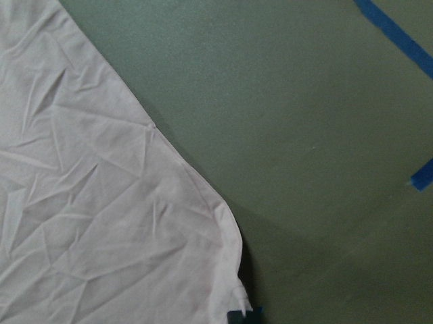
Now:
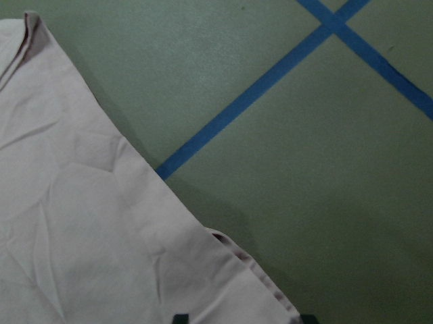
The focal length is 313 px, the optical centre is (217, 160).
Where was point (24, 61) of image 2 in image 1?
out of view
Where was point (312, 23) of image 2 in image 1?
out of view
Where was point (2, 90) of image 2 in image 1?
out of view
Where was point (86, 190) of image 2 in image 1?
out of view
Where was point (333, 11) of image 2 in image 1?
out of view
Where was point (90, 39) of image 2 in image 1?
out of view
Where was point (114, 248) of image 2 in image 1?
out of view
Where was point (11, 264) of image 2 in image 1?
out of view
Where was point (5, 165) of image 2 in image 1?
out of view
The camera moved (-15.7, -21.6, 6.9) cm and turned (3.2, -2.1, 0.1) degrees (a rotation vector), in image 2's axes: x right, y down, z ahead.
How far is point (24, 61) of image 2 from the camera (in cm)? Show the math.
Same point in image 1: out of view, so can't triangulate
Estimated depth ≈ 24.0 cm
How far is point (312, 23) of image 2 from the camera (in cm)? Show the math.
Same point in image 1: out of view, so can't triangulate
Estimated depth ≈ 20.9 cm
